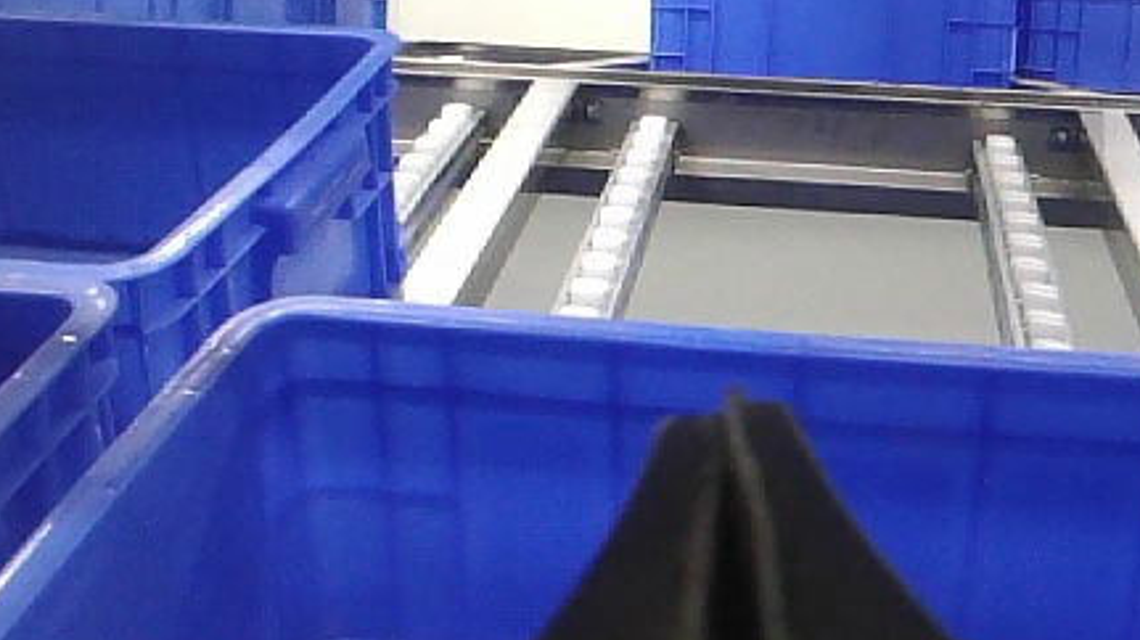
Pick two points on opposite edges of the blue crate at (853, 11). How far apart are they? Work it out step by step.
Actual span ≈ 41.5 cm
Edge pixels: (654, 5), (1014, 19)
Span in pixels = √((1014 - 654)² + (19 - 5)²) = 360 px
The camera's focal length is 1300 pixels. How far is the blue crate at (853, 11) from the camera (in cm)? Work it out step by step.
Depth = focal length × actual span / span in pixels = 1300 × 41.5 / 360 = 149.9 cm
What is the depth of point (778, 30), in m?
1.522
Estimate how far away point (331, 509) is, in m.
0.528
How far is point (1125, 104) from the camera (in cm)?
114.7
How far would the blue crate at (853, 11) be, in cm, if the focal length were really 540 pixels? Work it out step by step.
Depth = focal length × actual span / span in pixels = 540 × 41.5 / 360 = 62.2 cm
